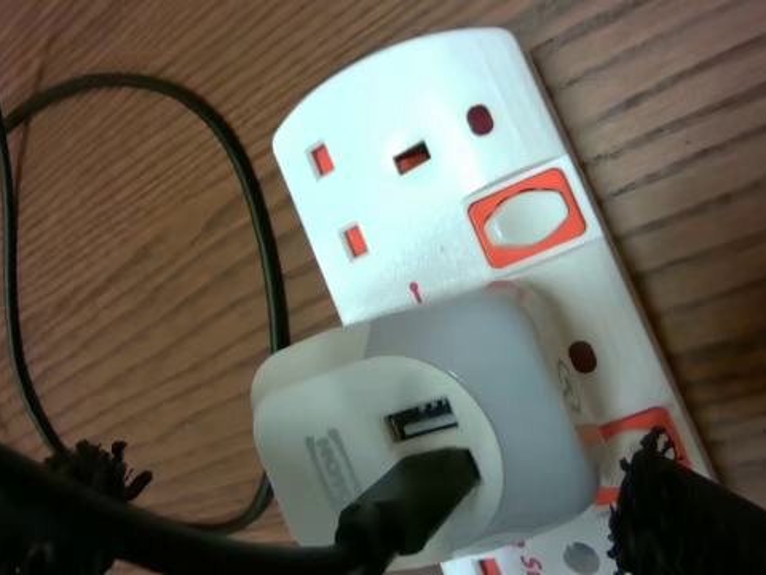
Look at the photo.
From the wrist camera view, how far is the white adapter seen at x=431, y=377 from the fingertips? Estimated at 2.3 centimeters.
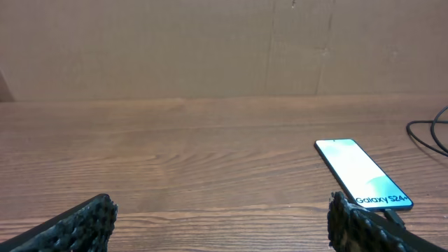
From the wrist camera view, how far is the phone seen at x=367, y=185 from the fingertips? Estimated at 31.5 centimeters.
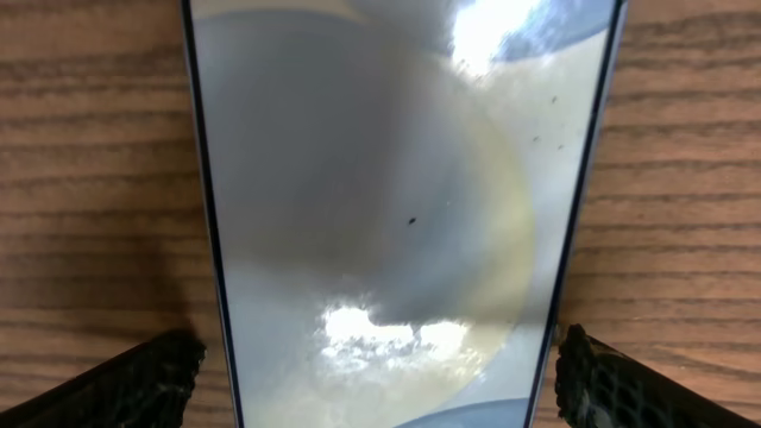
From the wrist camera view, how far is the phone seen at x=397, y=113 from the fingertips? Estimated at 5.8 centimeters.
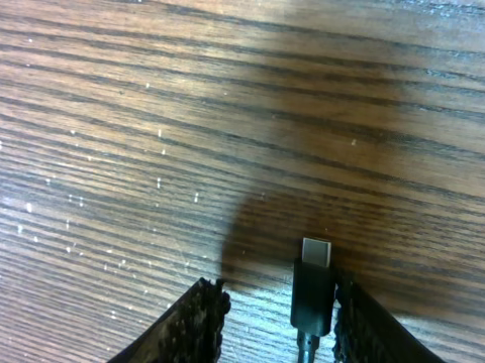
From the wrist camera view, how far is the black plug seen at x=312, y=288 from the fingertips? Estimated at 1.0 centimeters.
